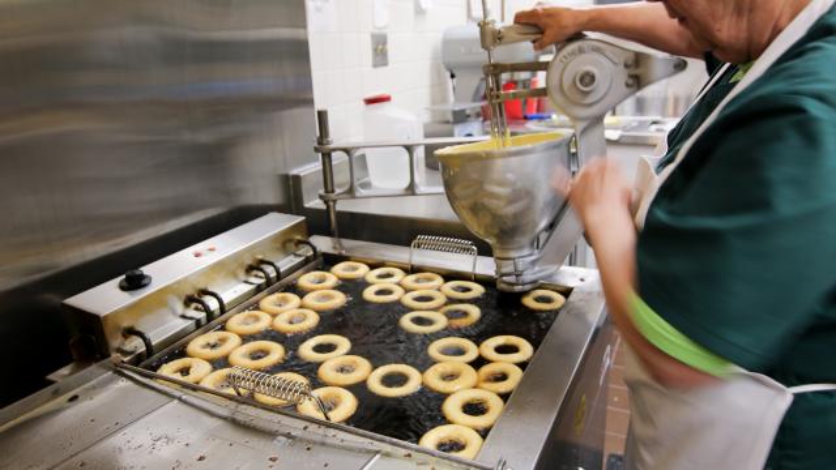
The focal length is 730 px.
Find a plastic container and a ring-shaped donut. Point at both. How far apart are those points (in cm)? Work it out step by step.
Plastic container: at (391, 131), depth: about 204.8 cm
Ring-shaped donut: at (473, 398), depth: about 109.1 cm
Offset in the image plane: about 56.0 cm
Depth offset = 204.8 - 109.1 = 95.7 cm
Straight-line distance = sqrt(offset in the image plane^2 + depth offset^2) = sqrt(56.0^2 + 95.7^2) = 110.9 cm
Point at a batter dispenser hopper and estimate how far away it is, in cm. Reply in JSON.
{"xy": [533, 161], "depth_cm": 110.8}
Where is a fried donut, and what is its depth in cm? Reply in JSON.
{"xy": [453, 440], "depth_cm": 100.3}
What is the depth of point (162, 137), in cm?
142.5
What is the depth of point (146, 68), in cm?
138.2
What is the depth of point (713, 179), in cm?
75.1
